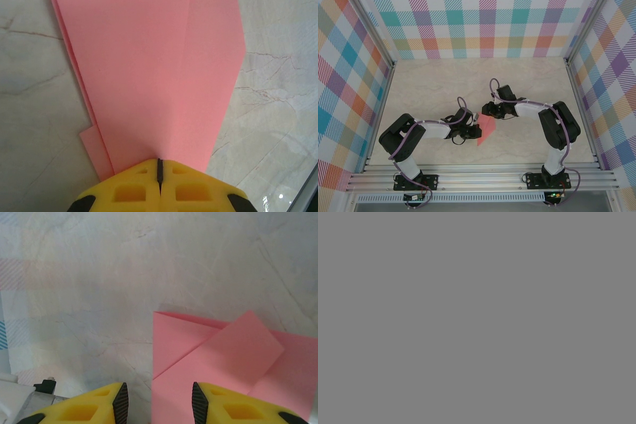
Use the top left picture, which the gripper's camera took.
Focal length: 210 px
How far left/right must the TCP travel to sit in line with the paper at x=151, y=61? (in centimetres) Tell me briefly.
Something like 0.4 cm left.
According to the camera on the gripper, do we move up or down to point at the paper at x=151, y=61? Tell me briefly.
Up, in its own frame.
